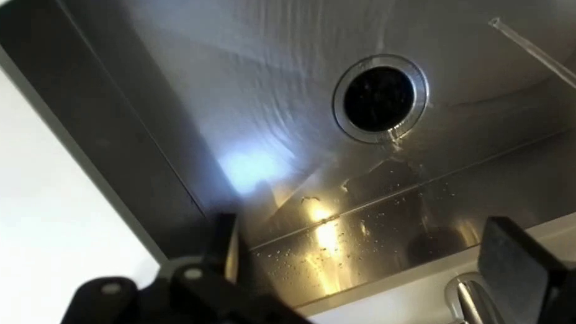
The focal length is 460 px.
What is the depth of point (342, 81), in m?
0.548
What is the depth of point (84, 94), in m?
0.475
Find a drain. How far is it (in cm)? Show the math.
Pixel: (381, 88)
Endpoints: (334, 107), (426, 89)
Size in the image = √((426 − 334)² + (107 − 89)²) = 94 px
True size ≈ 11.4 cm
Depth = focal length × true size ÷ size in the image = 460 × 11.4 ÷ 94 = 55.8 cm
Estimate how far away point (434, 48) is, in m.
0.528
